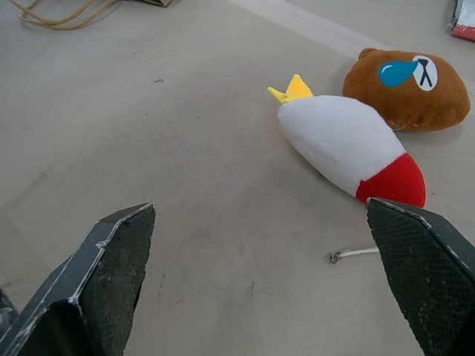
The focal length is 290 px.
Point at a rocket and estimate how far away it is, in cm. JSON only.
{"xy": [344, 147], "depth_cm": 18.4}
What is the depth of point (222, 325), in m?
0.155
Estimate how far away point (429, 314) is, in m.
0.070
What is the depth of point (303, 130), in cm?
19.9
